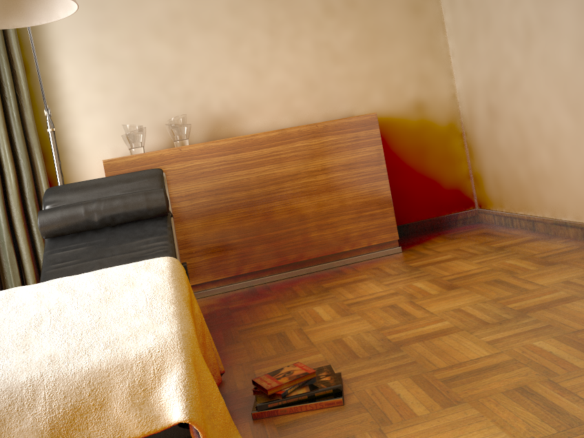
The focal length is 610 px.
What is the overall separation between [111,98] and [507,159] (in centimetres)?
258

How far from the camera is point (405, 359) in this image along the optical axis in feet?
7.04

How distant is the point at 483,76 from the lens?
392 cm

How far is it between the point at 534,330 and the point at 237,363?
1.10 metres

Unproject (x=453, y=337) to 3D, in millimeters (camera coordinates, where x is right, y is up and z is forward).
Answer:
(589, -427, 2271)

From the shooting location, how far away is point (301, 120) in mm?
4125

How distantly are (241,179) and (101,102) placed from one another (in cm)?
107

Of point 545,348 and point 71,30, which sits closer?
point 545,348

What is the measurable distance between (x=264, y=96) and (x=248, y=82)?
0.44 ft

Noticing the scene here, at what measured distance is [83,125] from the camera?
386 centimetres

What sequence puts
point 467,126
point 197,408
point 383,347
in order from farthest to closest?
point 467,126 > point 383,347 > point 197,408

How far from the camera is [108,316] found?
1.68 meters

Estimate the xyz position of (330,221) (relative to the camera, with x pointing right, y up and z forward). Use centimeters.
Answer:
(24, -1, 377)

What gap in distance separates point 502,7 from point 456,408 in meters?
2.66

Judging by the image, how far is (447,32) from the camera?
4259 mm

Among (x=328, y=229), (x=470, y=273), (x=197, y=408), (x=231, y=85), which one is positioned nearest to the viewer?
(x=197, y=408)

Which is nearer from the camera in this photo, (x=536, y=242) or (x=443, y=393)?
(x=443, y=393)

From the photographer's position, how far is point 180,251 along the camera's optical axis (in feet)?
11.8

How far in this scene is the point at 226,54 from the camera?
3.98 metres

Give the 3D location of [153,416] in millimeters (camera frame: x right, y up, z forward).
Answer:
(-327, -464, 1509)

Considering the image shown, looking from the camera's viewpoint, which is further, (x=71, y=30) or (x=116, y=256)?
(x=71, y=30)

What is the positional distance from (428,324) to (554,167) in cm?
153

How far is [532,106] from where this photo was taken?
11.4ft
